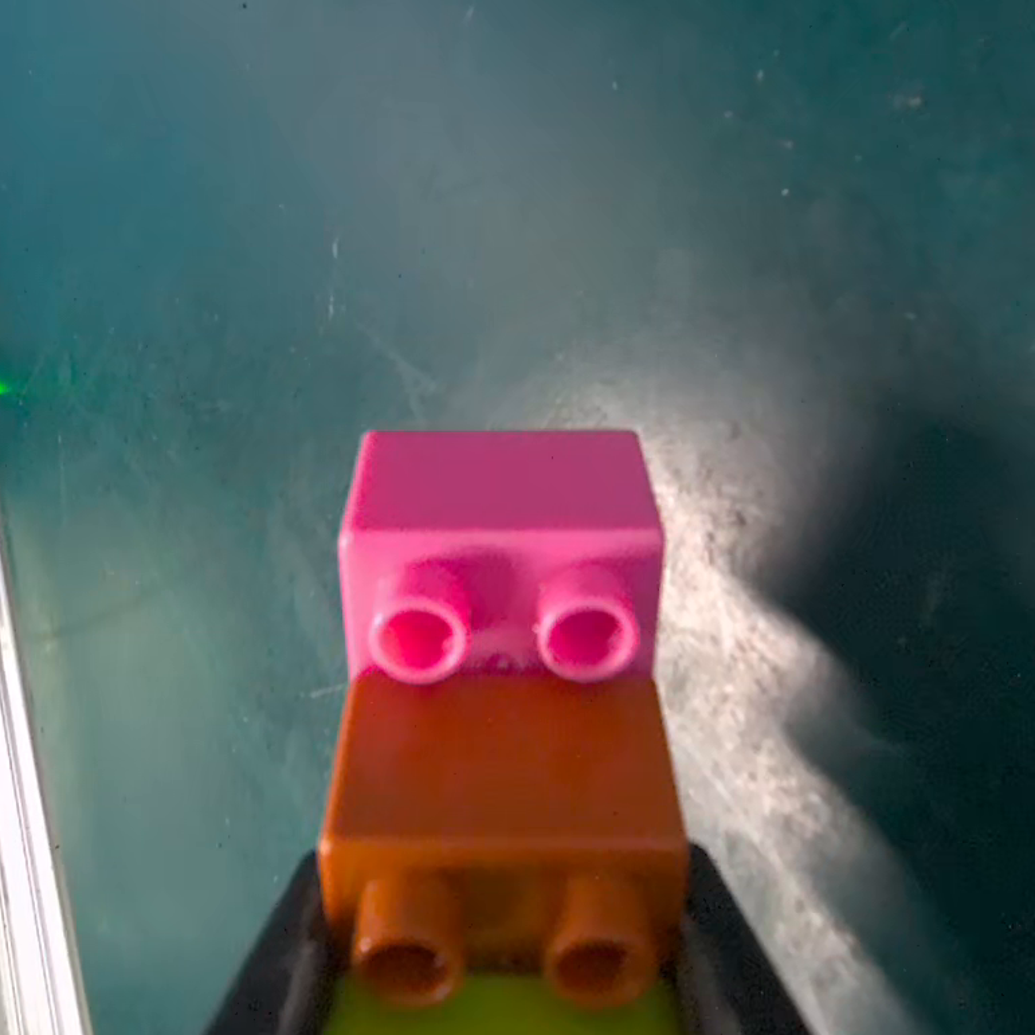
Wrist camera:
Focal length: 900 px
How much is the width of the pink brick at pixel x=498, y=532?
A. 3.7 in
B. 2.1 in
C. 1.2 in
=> C. 1.2 in
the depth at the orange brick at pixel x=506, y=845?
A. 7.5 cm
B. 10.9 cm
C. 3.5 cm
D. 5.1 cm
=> A. 7.5 cm
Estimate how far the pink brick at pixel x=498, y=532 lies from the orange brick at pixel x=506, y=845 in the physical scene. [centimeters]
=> 2.5 cm
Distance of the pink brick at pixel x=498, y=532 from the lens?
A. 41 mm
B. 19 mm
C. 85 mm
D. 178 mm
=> C. 85 mm
